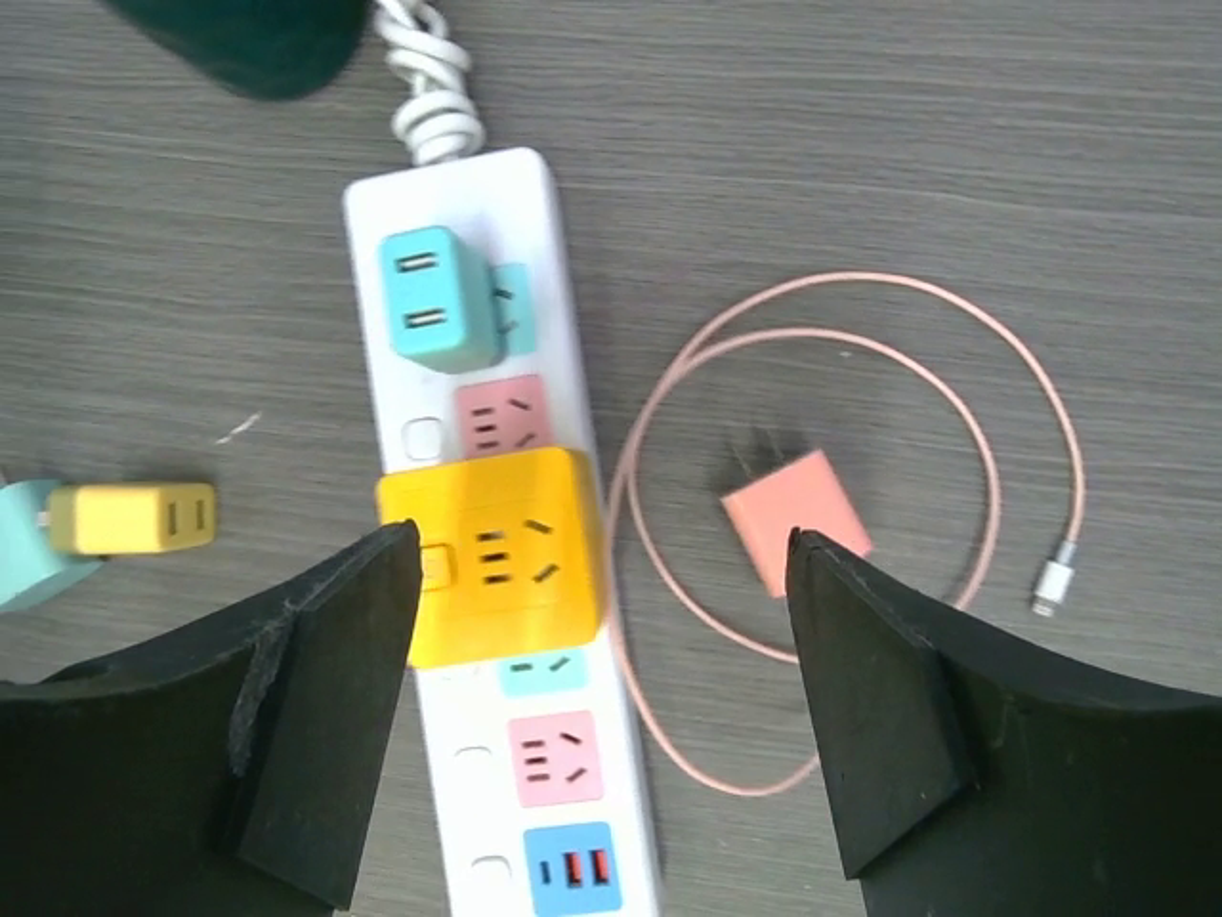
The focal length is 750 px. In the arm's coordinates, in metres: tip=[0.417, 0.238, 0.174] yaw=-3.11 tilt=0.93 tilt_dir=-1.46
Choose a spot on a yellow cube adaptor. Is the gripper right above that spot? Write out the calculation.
Yellow cube adaptor: pixel (510, 533)
Spot straight below the gripper: (649, 521)
Offset right in the image ≈ -0.034 m
Offset up in the image ≈ -0.001 m
Image right, in the arm's axes = (cos(yaw), sin(yaw)) = (cos(-3.11), sin(-3.11)) = (-1.000, -0.032)
Image up, in the arm's axes = (-sin(yaw), cos(yaw)) = (0.032, -1.000)
Move = offset right × image right + offset up × image up = -0.034 × (-1.000, -0.032) + (-0.001) × (0.032, -1.000) = (0.034, 0.002) m
New position = tip + move = (0.417, 0.238) + (0.034, 0.002) = (0.451, 0.240) m
Distance to move = √(0.034² + 0.002²) = 0.034 m
Lined up (within 0.02 m)? 0.034 ≥ 0.02, so no
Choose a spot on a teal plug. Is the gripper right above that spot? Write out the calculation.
Teal plug: pixel (35, 572)
Spot straight below the gripper: (649, 521)
Offset right in the image ≈ -0.245 m
Offset up in the image ≈ -0.021 m
Image right, in the arm's axes = (cos(yaw), sin(yaw)) = (cos(-3.11), sin(-3.11)) = (-1.000, -0.032)
Image up, in the arm's axes = (-sin(yaw), cos(yaw)) = (0.032, -1.000)
Move = offset right × image right + offset up × image up = -0.245 × (-1.000, -0.032) + (-0.021) × (0.032, -1.000) = (0.244, 0.029) m
New position = tip + move = (0.417, 0.238) + (0.244, 0.029) = (0.661, 0.267) m
Distance to move = √(0.244² + 0.029²) = 0.246 m
Lined up (within 0.02 m)? 0.246 ≥ 0.02, so no
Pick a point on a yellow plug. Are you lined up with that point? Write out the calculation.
Yellow plug: pixel (104, 520)
Spot straight below the gripper: (649, 521)
Offset right in the image ≈ -0.204 m
Offset up in the image ≈ 0.000 m
Image right, in the arm's axes = (cos(yaw), sin(yaw)) = (cos(-3.11), sin(-3.11)) = (-1.000, -0.032)
Image up, in the arm's axes = (-sin(yaw), cos(yaw)) = (0.032, -1.000)
Move = offset right × image right + offset up × image up = -0.204 × (-1.000, -0.032) + 0.000 × (0.032, -1.000) = (0.204, 0.007) m
New position = tip + move = (0.417, 0.238) + (0.204, 0.007) = (0.621, 0.245) m
Distance to move = √(0.204² + 0.007²) = 0.204 m
Lined up (within 0.02 m)? 0.204 ≥ 0.02, so no
